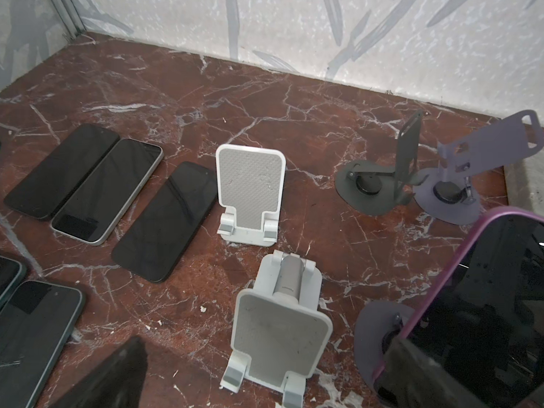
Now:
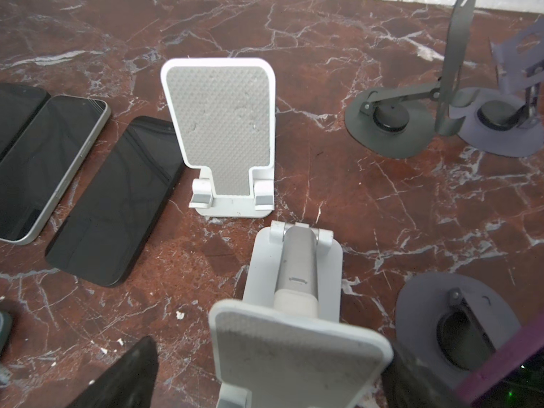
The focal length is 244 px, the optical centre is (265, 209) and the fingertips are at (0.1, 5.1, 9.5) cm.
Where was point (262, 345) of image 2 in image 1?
[262, 319]
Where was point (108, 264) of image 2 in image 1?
[155, 266]
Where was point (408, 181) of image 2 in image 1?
[376, 233]
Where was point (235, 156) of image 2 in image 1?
[254, 203]
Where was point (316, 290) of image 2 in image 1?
[298, 297]
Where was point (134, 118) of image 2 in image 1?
[180, 162]
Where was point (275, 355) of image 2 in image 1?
[270, 326]
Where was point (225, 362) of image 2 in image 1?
[240, 330]
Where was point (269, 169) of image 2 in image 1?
[276, 213]
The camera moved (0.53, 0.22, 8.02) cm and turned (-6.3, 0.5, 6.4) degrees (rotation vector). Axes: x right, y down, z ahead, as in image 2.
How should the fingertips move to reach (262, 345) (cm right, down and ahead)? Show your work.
Same point in image 1: (262, 319)
Lens distortion: small
Without the rotation = (262, 319) rotated by (6.3, -0.5, -6.4) degrees = (270, 288)
Shift in y = 288 - 345 = -57 px
Pixels from centre = 288 - 209 = 79 px
Depth = (focal length * move down - pixels from centre * move ahead) / shift = (244 * 0.22 - 79 * 8.02) / (-57) = (53.68 - 633.58) / (-57) = -579.9 / (-57) = 10.2 cm
Right of the camera: about -0.1 cm
Down from the camera: about 5.3 cm
From the fingertips = (right, down, depth) - fingertips = (-0.1, 5.3, 10.2) - (0.1, 5.1, 9.5) = (-0.2, 0.2, 0.7) cm
Between the fingers? yes
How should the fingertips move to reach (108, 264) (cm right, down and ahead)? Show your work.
Same point in image 1: (155, 266)
Lens distortion: small
Without the rotation = (155, 266) rotated by (6.3, -0.5, -6.4) degrees = (160, 250)
Shift in x = 160 - 108 = 52 px
Pixels from centre = 160 - 265 = -105 px
Depth = (focal length * move right - pixels from centre * move ahead) / shift = (244 * 0.53 - (-105) * 8.02) / 52 = (129.32 - (-842.1)) / 52 = 971.42 / 52 = 18.7 cm
Right of the camera: about -12.0 cm
Down from the camera: about 3.9 cm
From the fingertips = (right, down, depth) - fingertips = (-12.0, 3.9, 18.7) - (0.1, 5.1, 9.5) = (-12.1, -1.2, 9.2) cm
Between the fingers? no
